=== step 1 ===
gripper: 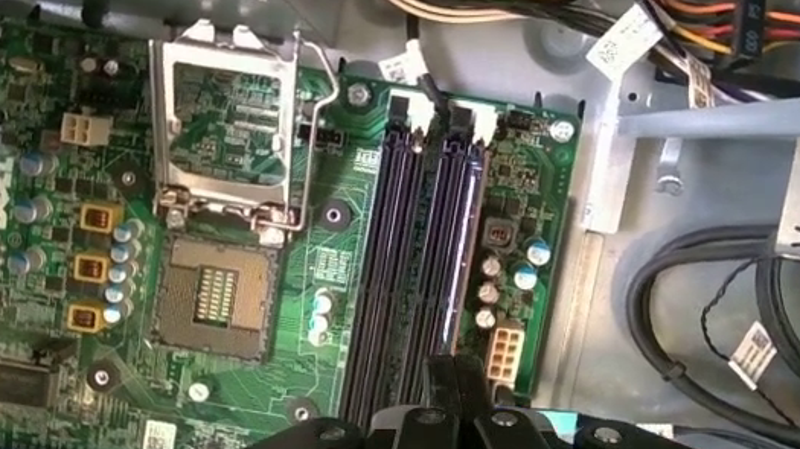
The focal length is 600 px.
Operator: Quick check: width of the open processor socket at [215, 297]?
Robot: 4.2cm.
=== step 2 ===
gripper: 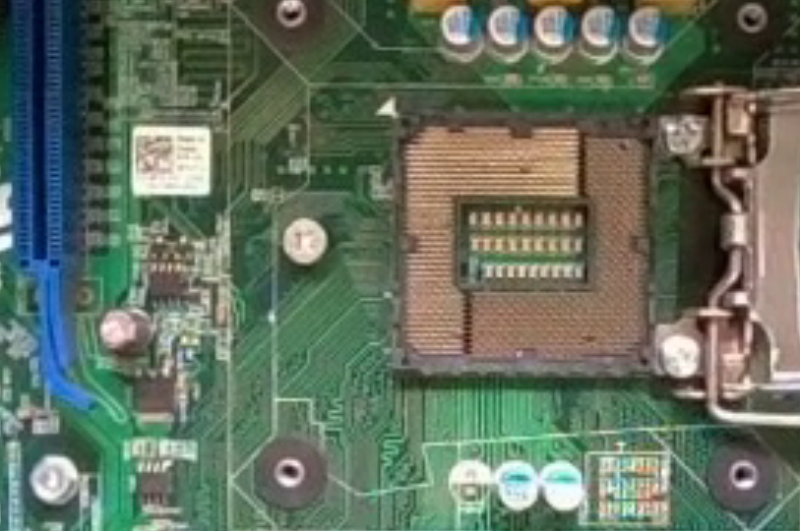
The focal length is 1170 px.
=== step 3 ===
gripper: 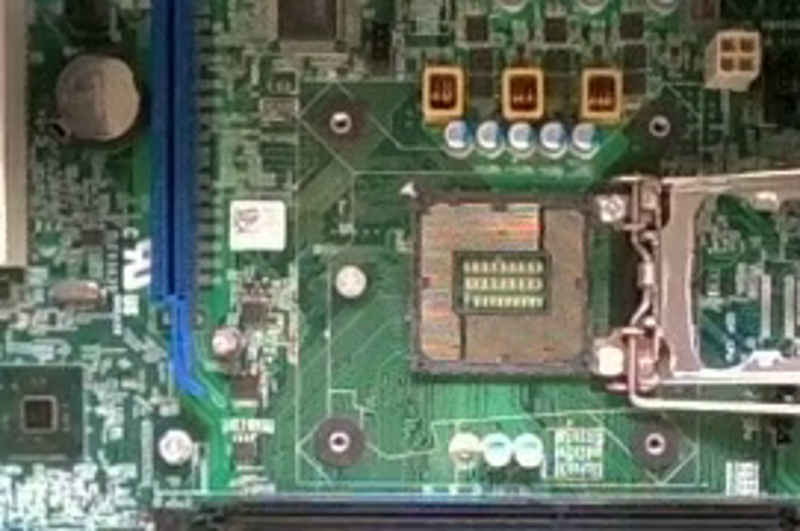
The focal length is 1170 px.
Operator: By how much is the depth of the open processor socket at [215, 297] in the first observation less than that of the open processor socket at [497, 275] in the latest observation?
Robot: 5.9cm.
